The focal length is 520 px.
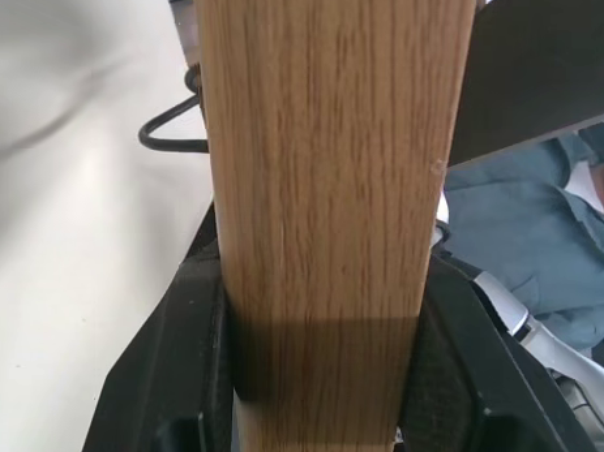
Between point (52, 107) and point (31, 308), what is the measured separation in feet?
0.403

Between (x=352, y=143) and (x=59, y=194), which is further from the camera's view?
(x=59, y=194)

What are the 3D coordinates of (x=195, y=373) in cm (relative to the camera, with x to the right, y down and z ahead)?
(-1.3, 1.7, 6.0)

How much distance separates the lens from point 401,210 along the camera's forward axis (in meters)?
0.065

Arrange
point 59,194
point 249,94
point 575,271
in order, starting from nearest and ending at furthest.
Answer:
point 249,94
point 59,194
point 575,271

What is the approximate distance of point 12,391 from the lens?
0.697ft

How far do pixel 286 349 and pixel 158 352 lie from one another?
0.020m

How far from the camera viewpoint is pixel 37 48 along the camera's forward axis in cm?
28.4

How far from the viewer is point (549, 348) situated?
0.378 meters

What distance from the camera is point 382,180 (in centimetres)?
6.3

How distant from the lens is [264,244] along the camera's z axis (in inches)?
2.61

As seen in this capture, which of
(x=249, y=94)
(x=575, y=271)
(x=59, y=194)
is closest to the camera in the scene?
(x=249, y=94)

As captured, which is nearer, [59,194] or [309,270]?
[309,270]

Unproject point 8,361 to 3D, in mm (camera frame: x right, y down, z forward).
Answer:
(-127, 59, 213)

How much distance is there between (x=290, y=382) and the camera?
78 millimetres

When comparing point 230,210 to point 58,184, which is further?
point 58,184

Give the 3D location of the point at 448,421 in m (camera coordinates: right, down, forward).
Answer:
(0.018, 0.024, 0.065)

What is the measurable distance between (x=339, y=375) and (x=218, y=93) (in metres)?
0.045

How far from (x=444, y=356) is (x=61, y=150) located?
28.1 centimetres

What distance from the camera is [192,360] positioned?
6.2cm

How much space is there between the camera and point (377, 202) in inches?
2.53

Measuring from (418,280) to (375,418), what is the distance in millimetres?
27
